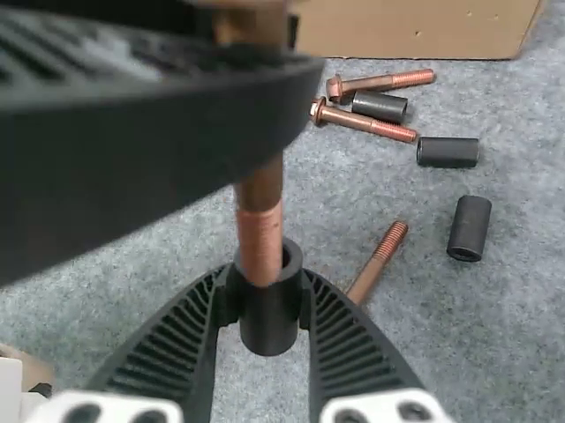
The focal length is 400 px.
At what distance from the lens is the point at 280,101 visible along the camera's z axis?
59 millimetres

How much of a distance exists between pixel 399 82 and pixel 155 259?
206 mm

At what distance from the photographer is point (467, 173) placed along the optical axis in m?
0.248

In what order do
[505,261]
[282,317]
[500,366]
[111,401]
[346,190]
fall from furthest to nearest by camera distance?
[346,190] > [505,261] > [500,366] > [282,317] > [111,401]

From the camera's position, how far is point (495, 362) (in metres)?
0.201

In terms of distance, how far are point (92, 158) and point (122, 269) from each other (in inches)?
9.64

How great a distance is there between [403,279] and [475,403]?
0.224 ft

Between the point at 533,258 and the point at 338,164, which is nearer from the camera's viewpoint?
the point at 533,258

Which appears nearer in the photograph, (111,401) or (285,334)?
(111,401)

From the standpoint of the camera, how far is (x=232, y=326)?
0.233 meters

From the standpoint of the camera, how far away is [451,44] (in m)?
0.275

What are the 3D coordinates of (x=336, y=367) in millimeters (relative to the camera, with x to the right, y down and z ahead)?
(10, 35, 89)

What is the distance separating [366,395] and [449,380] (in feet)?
0.471

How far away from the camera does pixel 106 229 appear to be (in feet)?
0.141

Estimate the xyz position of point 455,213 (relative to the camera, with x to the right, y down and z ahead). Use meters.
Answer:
(0.093, 0.001, 0.227)

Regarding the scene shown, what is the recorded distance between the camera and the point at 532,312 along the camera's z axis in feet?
0.682

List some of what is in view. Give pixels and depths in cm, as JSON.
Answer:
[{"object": "held sleeve", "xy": [265, 324], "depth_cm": 12.0}]

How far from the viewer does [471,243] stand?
21.4cm
